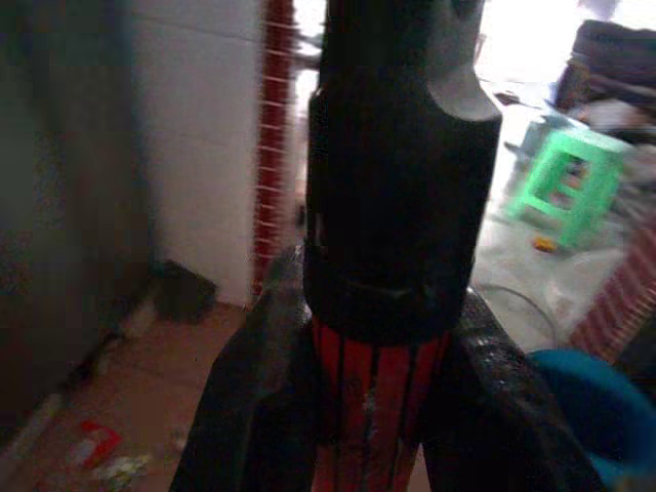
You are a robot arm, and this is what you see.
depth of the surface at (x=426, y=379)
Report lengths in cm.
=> That's 6.5 cm.
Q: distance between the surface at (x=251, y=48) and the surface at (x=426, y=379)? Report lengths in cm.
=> Looks like 85.9 cm.
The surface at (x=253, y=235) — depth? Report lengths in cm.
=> 103.1 cm or so.
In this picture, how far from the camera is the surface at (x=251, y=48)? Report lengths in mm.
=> About 805 mm from the camera.
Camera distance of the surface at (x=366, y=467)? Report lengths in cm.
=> Somewhere near 7.5 cm.
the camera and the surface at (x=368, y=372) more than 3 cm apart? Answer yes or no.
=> yes
